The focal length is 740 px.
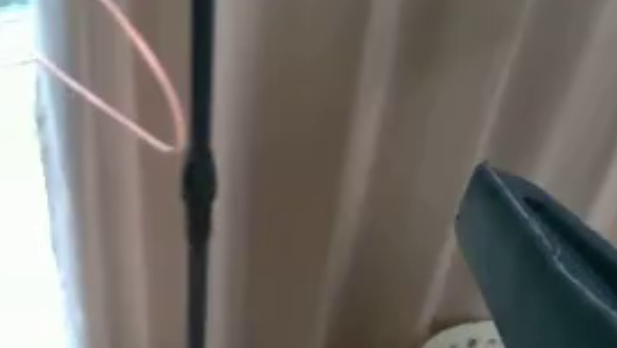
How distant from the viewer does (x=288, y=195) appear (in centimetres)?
111.9

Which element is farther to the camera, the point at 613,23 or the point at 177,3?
the point at 613,23

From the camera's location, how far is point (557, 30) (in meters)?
1.113

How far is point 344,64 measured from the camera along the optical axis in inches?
39.28

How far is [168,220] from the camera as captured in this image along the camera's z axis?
1045 mm

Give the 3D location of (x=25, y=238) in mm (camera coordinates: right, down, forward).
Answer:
(-500, 113, 1254)

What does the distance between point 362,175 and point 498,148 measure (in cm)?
21.2

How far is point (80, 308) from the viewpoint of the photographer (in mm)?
1039

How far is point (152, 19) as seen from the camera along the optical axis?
0.872 metres

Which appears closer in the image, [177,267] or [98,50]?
[98,50]

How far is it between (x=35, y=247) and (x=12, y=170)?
0.589ft

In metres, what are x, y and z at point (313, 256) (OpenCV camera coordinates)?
(0.005, 0.129, 1.181)

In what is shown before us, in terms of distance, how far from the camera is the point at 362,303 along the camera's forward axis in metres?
1.311

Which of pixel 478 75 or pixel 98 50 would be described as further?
pixel 478 75

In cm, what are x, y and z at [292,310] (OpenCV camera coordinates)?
(-2.8, 22.9, 125.3)

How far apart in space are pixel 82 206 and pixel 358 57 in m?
0.403

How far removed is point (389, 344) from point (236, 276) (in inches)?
12.81

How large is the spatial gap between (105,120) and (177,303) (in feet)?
1.221

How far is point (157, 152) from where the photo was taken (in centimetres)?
97.2

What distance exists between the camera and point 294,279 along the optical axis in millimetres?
1214

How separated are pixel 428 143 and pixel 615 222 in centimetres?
55.9
